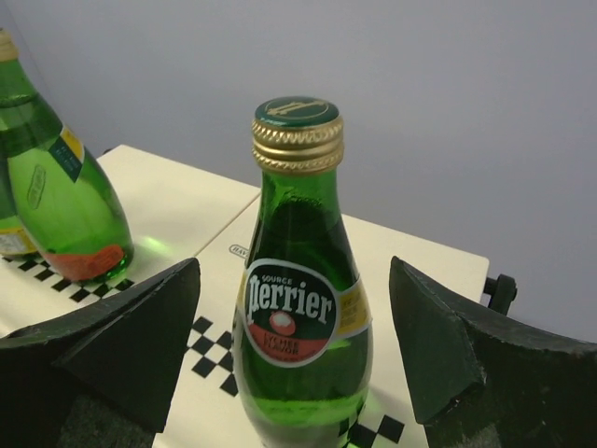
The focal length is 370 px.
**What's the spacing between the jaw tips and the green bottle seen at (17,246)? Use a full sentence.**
Measured from the fingertips, the green bottle seen at (17,246) is 29.2 centimeters away.

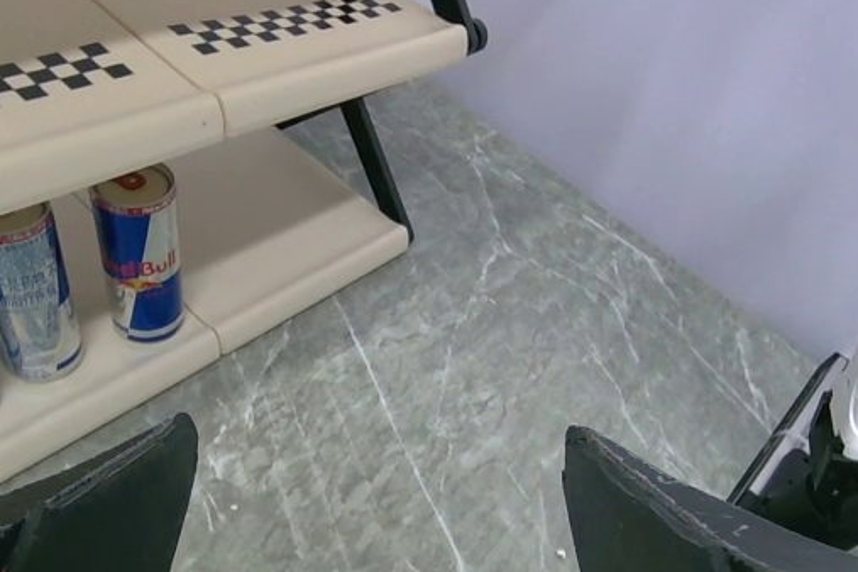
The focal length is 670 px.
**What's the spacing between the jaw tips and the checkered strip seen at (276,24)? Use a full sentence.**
Measured from the fingertips, the checkered strip seen at (276,24) is 39.1 centimeters away.

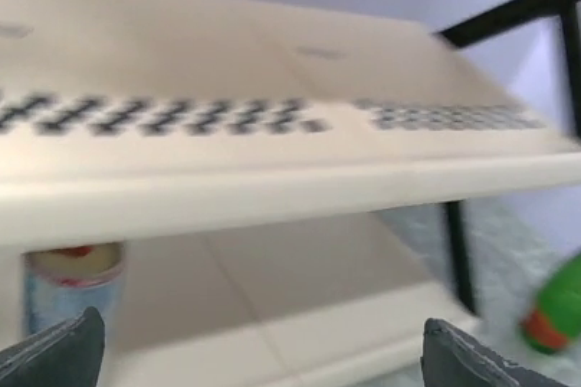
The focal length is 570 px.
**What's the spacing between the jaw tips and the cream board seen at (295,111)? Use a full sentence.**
Measured from the fingertips, the cream board seen at (295,111) is 21.7 centimeters away.

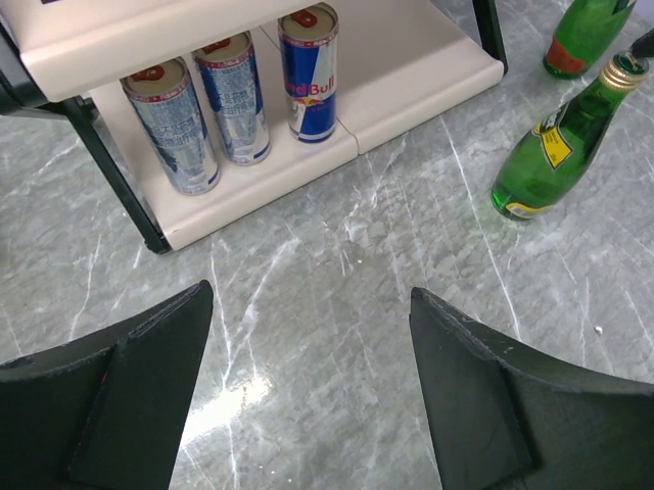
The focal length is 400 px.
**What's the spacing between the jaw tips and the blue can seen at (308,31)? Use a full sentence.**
Measured from the fingertips, the blue can seen at (308,31) is 27.1 centimeters away.

